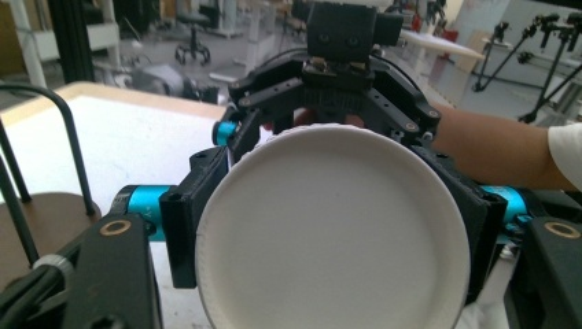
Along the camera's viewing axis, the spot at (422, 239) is 7.3 cm out.
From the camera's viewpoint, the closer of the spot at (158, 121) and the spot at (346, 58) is the spot at (346, 58).
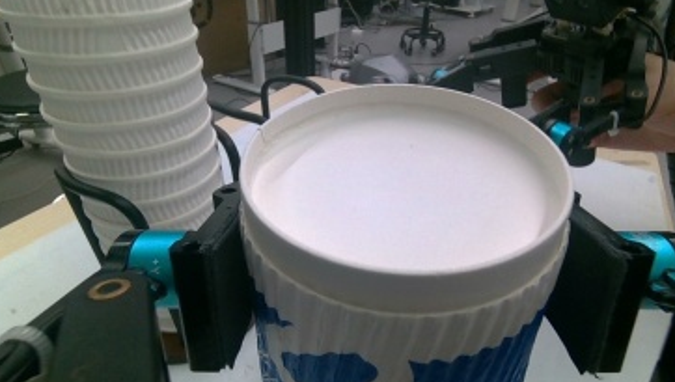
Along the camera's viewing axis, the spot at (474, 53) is 29.0 cm out.
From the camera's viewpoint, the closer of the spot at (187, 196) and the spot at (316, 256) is the spot at (316, 256).
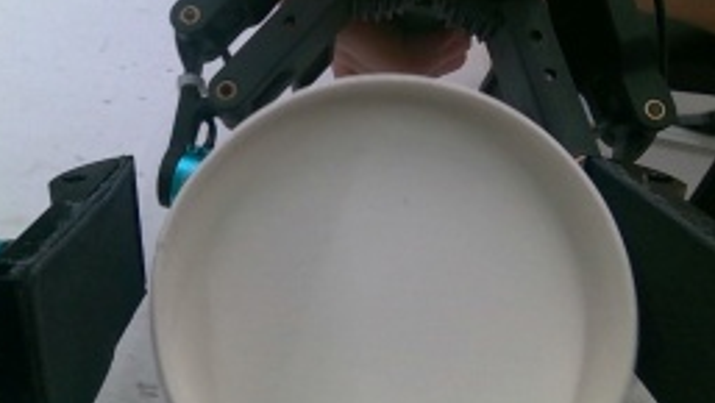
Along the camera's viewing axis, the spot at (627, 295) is 8.1 cm out.
